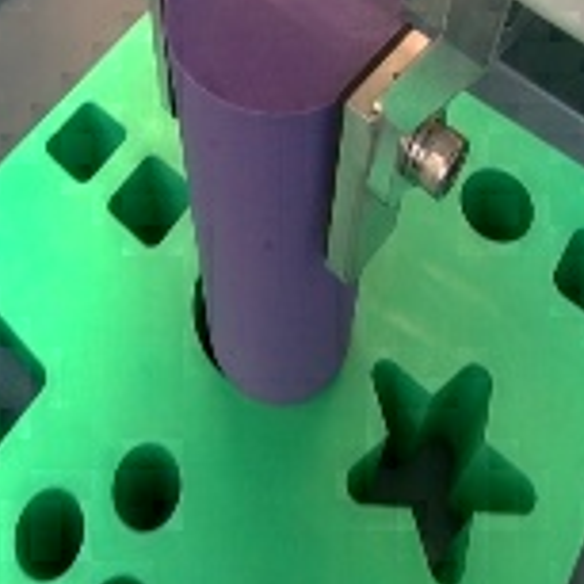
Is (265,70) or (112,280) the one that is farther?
(112,280)

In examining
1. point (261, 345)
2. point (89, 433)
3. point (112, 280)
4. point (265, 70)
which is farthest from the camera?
point (112, 280)

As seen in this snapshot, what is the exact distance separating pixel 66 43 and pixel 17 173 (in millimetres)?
125

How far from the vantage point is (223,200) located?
5.14 inches

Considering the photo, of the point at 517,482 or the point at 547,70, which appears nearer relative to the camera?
the point at 517,482

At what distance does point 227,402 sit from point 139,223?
8.6cm

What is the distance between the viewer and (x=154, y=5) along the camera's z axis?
0.437ft

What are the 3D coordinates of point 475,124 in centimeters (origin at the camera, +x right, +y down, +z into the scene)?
(7.3, -5.1, 24.6)

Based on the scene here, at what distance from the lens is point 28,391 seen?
0.24 meters

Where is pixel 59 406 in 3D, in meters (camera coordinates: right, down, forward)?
(-0.078, 0.029, 0.193)

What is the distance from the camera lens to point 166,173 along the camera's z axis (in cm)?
24.0

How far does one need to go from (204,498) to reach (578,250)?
0.15 m

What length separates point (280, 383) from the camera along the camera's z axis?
18.1cm

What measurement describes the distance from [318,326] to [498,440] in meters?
0.07

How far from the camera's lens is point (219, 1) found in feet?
0.40

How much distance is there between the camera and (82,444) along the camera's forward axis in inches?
7.39

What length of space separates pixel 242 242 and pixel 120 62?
0.15 m

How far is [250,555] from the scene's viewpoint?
0.18 m

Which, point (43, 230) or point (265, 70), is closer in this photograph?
point (265, 70)

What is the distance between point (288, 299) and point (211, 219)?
2.5 cm

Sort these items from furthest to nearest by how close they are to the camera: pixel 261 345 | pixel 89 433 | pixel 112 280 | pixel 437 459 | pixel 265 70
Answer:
pixel 437 459 → pixel 112 280 → pixel 89 433 → pixel 261 345 → pixel 265 70

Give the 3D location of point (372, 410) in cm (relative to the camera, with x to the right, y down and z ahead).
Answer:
(2.5, 2.9, 19.6)

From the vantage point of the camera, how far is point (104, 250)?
218 mm
